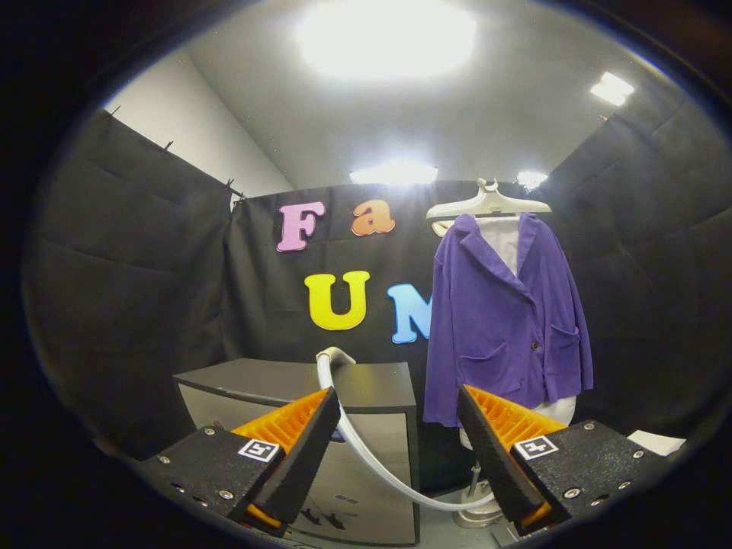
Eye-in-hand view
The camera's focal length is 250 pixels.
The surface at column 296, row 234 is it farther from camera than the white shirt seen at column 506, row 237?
Yes.
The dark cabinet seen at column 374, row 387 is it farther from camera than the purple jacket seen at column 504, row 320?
No.
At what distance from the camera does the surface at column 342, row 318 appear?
About 114.2 centimeters.
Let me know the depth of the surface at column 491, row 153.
Roughly 247.4 centimeters.
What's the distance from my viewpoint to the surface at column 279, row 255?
Maybe 125.1 centimeters.
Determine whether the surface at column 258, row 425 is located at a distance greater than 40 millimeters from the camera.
Yes.
